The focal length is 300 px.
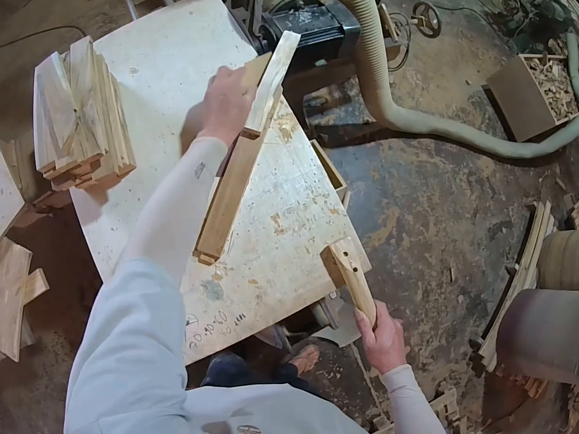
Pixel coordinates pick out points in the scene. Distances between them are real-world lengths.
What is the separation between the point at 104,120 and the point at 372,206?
4.619 ft

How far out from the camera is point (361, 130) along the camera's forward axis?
5.534 feet

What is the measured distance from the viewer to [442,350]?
5.227ft

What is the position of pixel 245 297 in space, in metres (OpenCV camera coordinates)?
(-0.082, 0.153, 0.553)

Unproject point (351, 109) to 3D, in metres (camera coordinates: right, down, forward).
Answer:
(0.364, -0.628, 1.661)

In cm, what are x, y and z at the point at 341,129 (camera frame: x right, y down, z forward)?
(29.5, -49.1, 163.7)

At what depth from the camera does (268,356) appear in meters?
1.443

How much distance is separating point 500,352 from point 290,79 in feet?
6.794

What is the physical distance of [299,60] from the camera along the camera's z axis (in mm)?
1118

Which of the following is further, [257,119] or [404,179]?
[404,179]

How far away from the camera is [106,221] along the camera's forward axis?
0.529 m

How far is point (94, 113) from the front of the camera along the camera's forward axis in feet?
1.308

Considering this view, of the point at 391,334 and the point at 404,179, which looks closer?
the point at 391,334

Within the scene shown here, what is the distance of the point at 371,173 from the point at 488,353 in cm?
139.8

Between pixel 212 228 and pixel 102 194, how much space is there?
25.3 centimetres

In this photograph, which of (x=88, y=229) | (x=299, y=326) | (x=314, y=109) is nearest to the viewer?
(x=88, y=229)

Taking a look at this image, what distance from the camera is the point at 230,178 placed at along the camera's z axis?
0.554m

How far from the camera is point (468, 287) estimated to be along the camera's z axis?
1.656 metres

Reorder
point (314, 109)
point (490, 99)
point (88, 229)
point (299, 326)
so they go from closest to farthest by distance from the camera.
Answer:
point (88, 229)
point (299, 326)
point (314, 109)
point (490, 99)

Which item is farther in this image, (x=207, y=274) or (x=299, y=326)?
(x=299, y=326)

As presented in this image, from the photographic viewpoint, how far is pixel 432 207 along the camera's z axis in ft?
5.452

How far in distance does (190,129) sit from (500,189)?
2.136 m

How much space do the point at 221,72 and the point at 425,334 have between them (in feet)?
5.651
